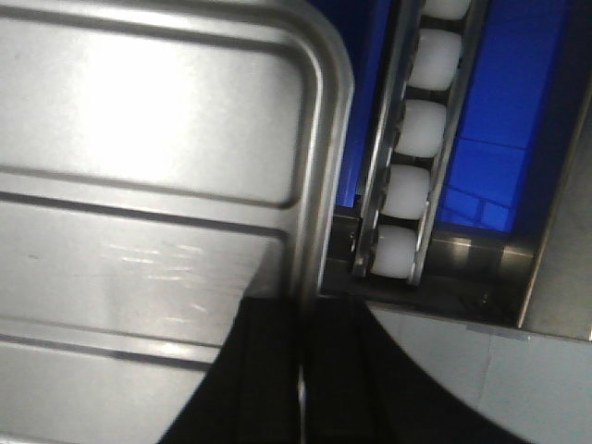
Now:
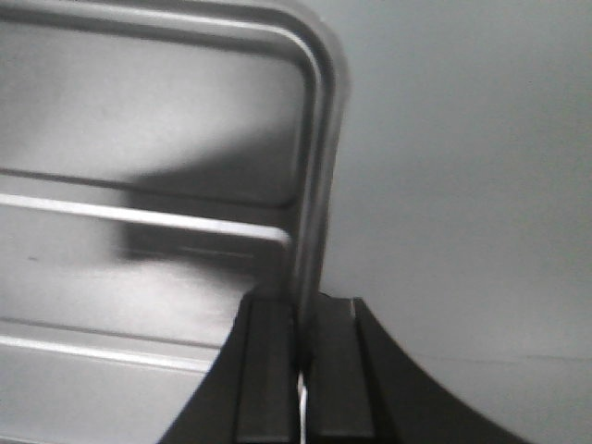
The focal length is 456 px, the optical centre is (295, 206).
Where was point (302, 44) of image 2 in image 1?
[305, 48]
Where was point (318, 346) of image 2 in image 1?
on the gripper
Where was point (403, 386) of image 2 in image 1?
on the gripper
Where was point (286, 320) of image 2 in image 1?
on the gripper
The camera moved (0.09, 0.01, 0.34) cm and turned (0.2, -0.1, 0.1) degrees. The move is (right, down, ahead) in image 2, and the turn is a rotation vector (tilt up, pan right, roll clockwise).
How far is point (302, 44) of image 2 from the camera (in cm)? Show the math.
Same point in image 1: (305, 48)
Lens distortion: small
With the camera's turn undone = (305, 48) rotated by (-0.2, 0.1, -0.1) degrees = (306, 50)
Disparity in y = 50 − 44 = 6 px, too small to triangulate
Depth ≈ 12.1 cm
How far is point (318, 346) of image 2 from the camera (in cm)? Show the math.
Same point in image 1: it moves with the camera, so can't triangulate
Depth ≈ 9.0 cm
